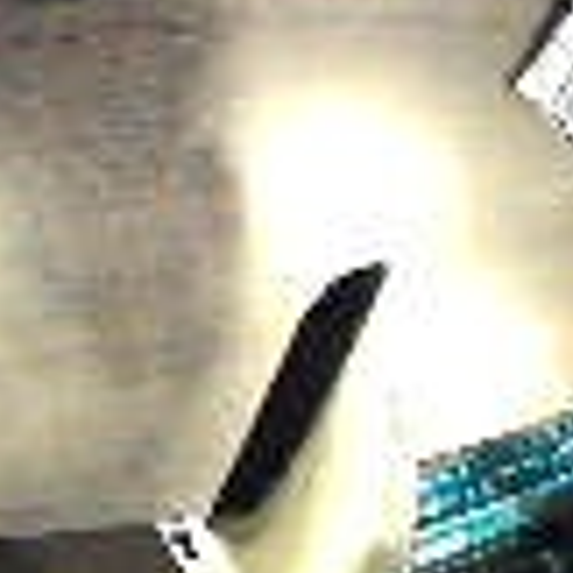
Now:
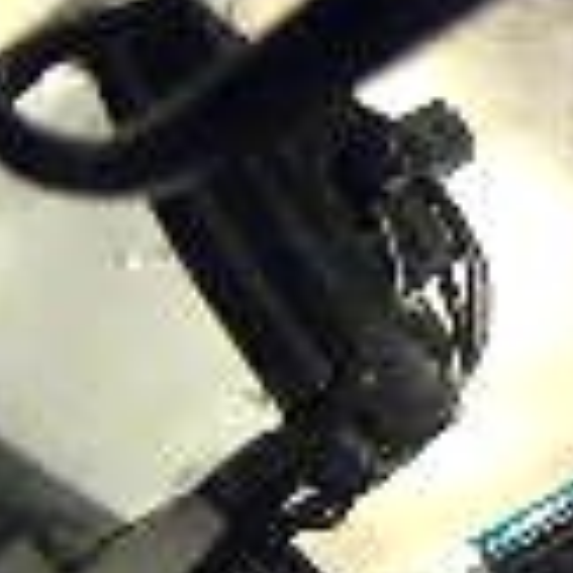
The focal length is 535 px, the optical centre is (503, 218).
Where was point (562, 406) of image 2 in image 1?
[448, 355]
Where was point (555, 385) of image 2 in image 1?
[442, 330]
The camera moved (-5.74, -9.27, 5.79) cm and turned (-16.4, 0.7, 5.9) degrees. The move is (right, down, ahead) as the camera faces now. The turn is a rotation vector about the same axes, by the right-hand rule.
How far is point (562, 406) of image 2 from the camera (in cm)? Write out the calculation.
Match in image 1: (448, 355)
Lens distortion: too large to triangulate
Estimated depth ≈ 23.8 cm
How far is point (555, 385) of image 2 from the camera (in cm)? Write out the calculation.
Match in image 1: (442, 330)
Lens distortion: small
Corrected for the turn = (442, 330) rotated by (16.4, -0.7, -5.9) degrees = (440, 181)
Shift in y = 181 - 385 = -204 px
Pixels from centre = 181 - 218 = -37 px
Depth = (focal length * move down - pixels from centre * move ahead) / shift = (535 * (-9.27) - (-37) * 5.79) / (-204) = (-4959.45 - (-214.23)) / (-204) = -4745.22 / (-204) = 23.3 cm
